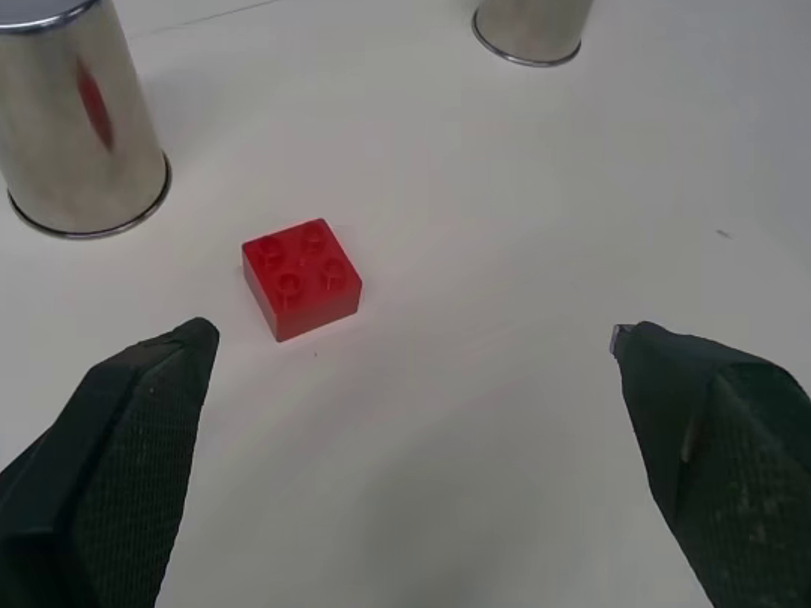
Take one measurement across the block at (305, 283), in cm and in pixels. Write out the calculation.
Real span ≈ 3.5 cm
Endpoints: (284, 230), (321, 325)
Span in pixels = √((321 − 284)² + (325 − 230)²) = 102 px
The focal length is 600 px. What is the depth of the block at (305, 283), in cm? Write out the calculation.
Depth = focal length × real span ÷ span in pixels = 600 × 3.5 ÷ 102 = 20.6 cm
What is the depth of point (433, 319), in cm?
20.8
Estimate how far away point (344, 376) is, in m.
0.19
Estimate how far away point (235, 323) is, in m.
0.20
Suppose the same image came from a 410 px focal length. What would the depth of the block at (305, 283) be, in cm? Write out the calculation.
Depth = focal length × real span ÷ span in pixels = 410 × 3.5 ÷ 102 = 14.1 cm
